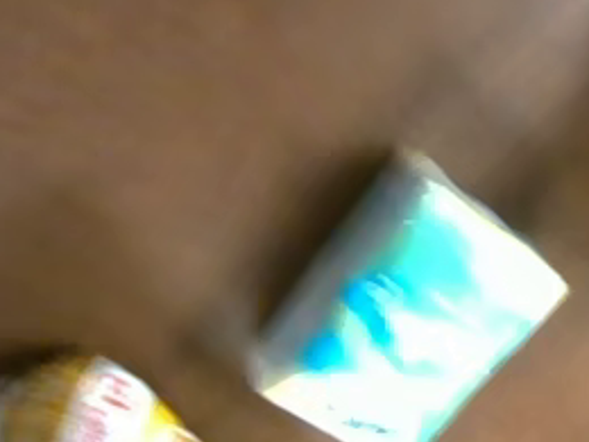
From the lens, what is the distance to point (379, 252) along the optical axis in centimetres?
18.4

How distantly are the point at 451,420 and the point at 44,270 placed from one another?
13.1 cm

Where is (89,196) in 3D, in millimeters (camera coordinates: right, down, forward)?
(-52, -6, 201)

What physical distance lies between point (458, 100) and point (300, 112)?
4.3cm

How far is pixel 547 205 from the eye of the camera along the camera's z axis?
8.34 inches

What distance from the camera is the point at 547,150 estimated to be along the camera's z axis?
0.678 ft

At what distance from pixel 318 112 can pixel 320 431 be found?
0.330 feet

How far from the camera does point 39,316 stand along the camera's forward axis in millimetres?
210

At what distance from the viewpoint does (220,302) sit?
0.213m

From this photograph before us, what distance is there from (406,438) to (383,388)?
21mm

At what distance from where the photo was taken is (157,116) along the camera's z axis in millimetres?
196

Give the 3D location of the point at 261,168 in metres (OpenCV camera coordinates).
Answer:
(-0.008, -0.014, 0.202)

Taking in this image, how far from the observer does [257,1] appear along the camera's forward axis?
0.618 feet

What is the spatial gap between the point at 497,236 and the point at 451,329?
0.089ft

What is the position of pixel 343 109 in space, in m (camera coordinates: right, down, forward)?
(0.014, -0.029, 0.199)

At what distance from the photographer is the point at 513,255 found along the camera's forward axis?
0.185 m

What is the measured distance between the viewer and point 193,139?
0.198 meters

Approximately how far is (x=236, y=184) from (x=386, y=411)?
0.241ft
